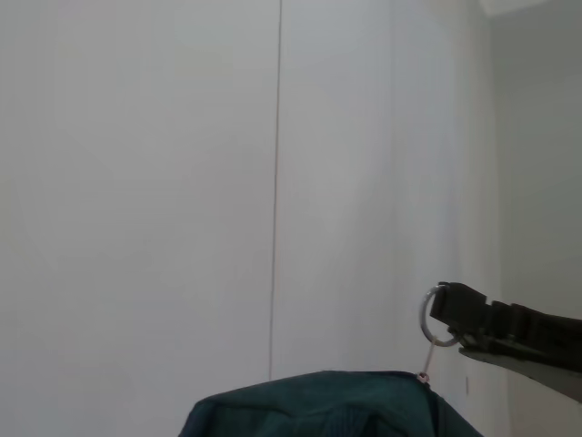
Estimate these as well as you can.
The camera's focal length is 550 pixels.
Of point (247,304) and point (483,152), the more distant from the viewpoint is point (483,152).
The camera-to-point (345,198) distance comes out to 0.87 metres.
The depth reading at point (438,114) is 1.26 metres.
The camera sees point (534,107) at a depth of 1.64 metres.
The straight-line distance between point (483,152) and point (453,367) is 0.64 metres.
